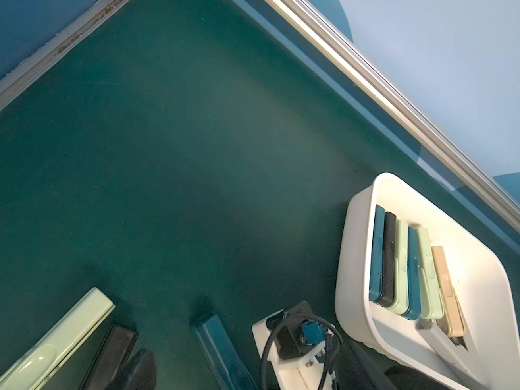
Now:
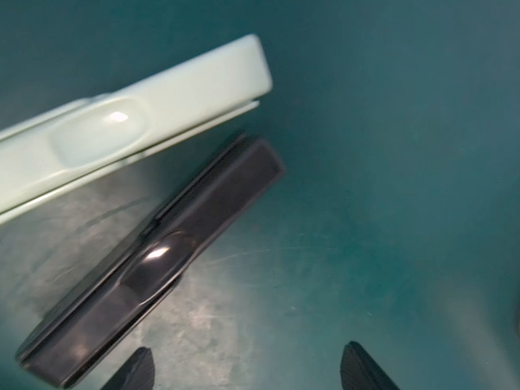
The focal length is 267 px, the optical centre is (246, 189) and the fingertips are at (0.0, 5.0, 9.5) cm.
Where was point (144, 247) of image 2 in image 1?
out of view
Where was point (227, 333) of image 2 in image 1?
out of view
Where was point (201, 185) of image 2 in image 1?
[95, 366]
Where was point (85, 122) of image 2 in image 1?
[23, 370]
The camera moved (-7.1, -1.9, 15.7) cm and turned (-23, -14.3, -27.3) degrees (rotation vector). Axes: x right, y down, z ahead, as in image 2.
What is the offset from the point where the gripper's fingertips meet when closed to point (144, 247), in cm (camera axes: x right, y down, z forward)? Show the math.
Match in image 1: out of view, so can't triangulate
Depth: about 11.1 cm
Right of the camera = (x - centre x) * depth / focal length = (144 - 246) * 11.1 / 267 = -4.2 cm
Down from the camera = (y - centre y) * depth / focal length = (247 - 189) * 11.1 / 267 = 2.4 cm
From the fingertips = (right, down, depth) - fingertips = (-4.2, 2.4, 11.1) - (0.0, 5.0, 9.5) = (-4.2, -2.6, 1.6) cm
Between the fingers? no
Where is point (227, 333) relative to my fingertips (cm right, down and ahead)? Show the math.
Match in image 1: out of view, so can't triangulate
Depth: about 16.4 cm
Right of the camera: about -1.1 cm
Down from the camera: about 8.3 cm
From the fingertips = (right, down, depth) - fingertips = (-1.1, 8.3, 16.4) - (0.0, 5.0, 9.5) = (-1.1, 3.3, 6.9) cm
Between the fingers? no
